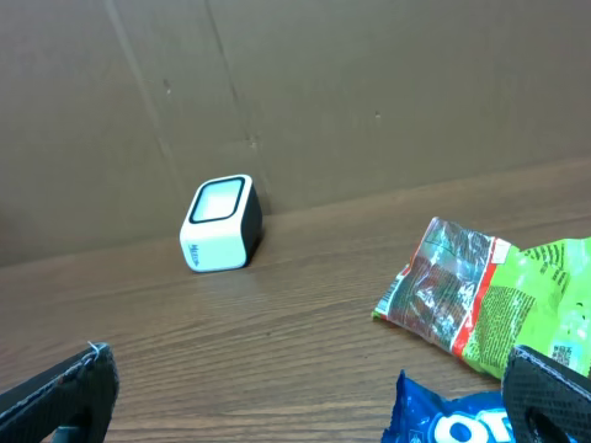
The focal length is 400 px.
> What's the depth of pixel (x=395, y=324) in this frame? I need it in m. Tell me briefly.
Estimated at 0.359 meters.
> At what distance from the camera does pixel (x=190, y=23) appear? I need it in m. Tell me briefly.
Roughly 0.558 meters.
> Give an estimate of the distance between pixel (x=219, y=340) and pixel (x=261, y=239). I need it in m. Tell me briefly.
0.206 meters or so.
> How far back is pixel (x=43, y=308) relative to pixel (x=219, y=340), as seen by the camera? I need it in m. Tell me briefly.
0.173 meters, approximately.
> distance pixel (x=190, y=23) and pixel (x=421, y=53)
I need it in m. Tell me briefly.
They're about 0.322 meters apart.
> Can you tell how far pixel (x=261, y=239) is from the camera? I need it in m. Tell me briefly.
About 0.589 meters.
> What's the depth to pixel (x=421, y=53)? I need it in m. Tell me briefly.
0.530 meters, roughly.
